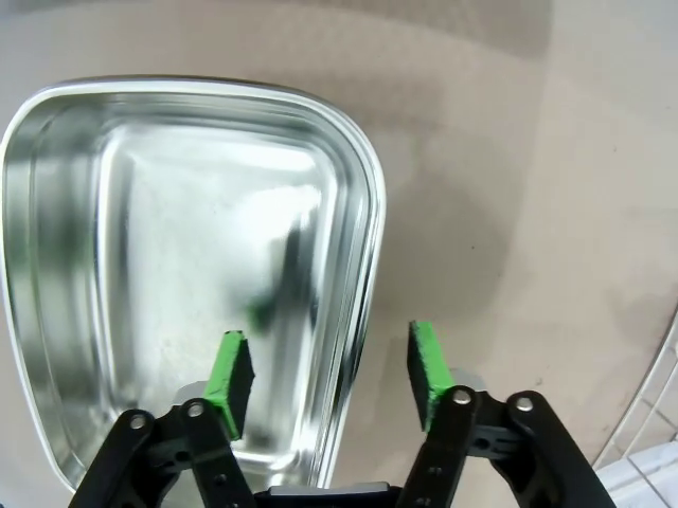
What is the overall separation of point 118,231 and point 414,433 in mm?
175

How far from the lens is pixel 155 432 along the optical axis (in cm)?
8.7

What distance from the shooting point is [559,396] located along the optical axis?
0.591ft

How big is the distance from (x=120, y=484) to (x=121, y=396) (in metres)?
0.127

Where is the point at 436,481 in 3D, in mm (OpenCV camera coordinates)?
(21, 46, 71)

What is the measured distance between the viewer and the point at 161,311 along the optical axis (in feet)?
0.537

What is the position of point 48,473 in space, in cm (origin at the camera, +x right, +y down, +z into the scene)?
(-23.0, 16.7, 20.7)

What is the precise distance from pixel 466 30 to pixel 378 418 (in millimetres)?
182

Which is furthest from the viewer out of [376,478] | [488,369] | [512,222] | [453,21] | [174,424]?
[376,478]

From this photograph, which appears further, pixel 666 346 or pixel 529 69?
pixel 666 346

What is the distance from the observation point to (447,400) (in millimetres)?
96

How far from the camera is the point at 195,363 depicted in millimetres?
171

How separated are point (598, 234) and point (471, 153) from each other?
3.01 inches

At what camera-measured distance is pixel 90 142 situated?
133 millimetres

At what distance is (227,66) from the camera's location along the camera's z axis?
135 mm

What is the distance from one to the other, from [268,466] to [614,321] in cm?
20.4

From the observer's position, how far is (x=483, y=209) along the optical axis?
5.98 inches

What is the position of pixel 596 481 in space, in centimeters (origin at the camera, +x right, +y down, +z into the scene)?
(5.9, 5.0, 6.3)

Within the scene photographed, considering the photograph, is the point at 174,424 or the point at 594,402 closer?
the point at 174,424

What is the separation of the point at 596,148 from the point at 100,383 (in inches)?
10.74

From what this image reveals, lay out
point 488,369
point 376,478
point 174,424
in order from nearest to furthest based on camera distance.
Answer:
1. point 174,424
2. point 488,369
3. point 376,478

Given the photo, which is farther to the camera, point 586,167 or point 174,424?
point 586,167

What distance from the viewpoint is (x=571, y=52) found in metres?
0.131
